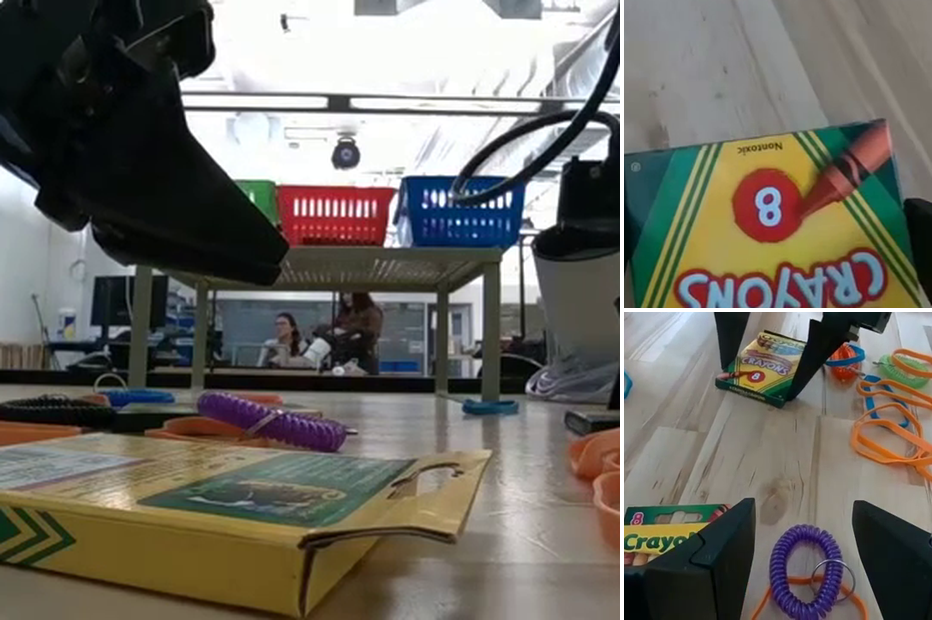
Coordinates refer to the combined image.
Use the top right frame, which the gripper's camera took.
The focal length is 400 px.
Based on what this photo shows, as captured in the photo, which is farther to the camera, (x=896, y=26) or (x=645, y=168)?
(x=896, y=26)

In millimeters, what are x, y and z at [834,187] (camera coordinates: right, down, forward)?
(13, 7, 94)

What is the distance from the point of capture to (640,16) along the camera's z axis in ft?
0.343

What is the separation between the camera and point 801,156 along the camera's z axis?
9.4cm

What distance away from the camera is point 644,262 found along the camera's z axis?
8.7 cm

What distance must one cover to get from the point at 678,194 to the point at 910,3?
0.082 metres

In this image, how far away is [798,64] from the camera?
4.28 inches

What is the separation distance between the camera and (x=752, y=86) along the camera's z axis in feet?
0.350

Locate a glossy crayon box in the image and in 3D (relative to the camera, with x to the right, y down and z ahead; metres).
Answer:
[772, 250], at (-0.001, 0.021, 0.090)

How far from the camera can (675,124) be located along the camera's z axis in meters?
0.103

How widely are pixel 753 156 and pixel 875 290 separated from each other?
0.132 feet

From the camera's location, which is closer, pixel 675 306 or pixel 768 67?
pixel 675 306

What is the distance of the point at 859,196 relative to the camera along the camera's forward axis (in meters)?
0.094

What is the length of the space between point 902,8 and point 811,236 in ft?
0.225

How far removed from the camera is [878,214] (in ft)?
0.310

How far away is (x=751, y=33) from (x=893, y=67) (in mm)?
40

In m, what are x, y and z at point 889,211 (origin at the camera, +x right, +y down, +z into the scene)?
(0.025, 0.013, 0.095)
